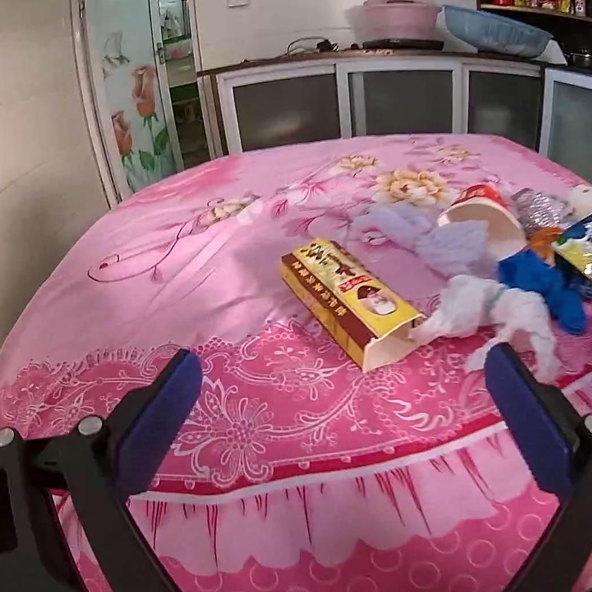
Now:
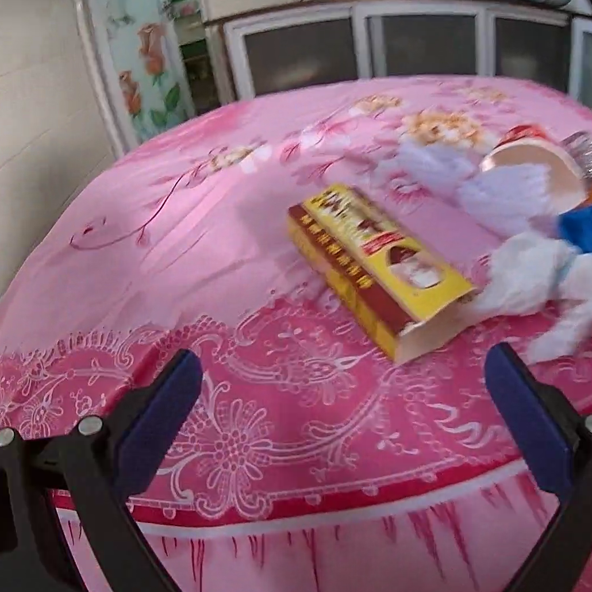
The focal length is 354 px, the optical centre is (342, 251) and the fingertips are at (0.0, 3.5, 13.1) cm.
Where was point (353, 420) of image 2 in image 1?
[332, 410]
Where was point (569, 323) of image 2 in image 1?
[494, 341]
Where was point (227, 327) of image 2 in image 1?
[234, 347]
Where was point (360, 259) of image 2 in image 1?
[337, 294]
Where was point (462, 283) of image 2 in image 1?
[411, 311]
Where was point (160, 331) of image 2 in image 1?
[178, 349]
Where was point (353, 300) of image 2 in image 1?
[332, 325]
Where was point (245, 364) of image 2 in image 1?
[249, 372]
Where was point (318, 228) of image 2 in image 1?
[306, 272]
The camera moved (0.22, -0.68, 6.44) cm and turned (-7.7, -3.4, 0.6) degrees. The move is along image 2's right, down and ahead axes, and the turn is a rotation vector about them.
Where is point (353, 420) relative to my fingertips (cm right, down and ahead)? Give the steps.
Match in image 1: (332, 410)
Lens distortion: noticeable, but triangulation still works here
With the camera's turn undone = (332, 410) rotated by (7.7, 3.4, -0.6) degrees = (354, 356)
Disparity in y = 356 - 420 = -64 px
Pixels from centre = 356 - 251 = 105 px
Depth = (focal length · move down - pixels from centre · move ahead) / disparity = (354 · (-0.68) - 105 · 6.44) / (-64) = (-240.72 - 676.2) / (-64) = -916.92 / (-64) = 14.3 cm
Right of the camera ≈ 0.5 cm
Down from the camera ≈ 7.4 cm
Offset = (right, down, depth) - fingertips = (0.5, 7.4, 14.3) - (0.0, 3.5, 13.1) = (0.5, 3.9, 1.2) cm
Would the fingertips close on that exact spot? no
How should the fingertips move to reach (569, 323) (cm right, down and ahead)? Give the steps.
Match in image 1: (494, 341)
Lens distortion: too large to triangulate
Depth ≈ 14.3 cm
Right of the camera ≈ 10.9 cm
Down from the camera ≈ 3.5 cm
Offset = (right, down, depth) - fingertips = (10.9, 3.5, 14.3) - (0.0, 3.5, 13.1) = (10.9, 0.0, 1.2) cm
Would the fingertips close on that exact spot? no
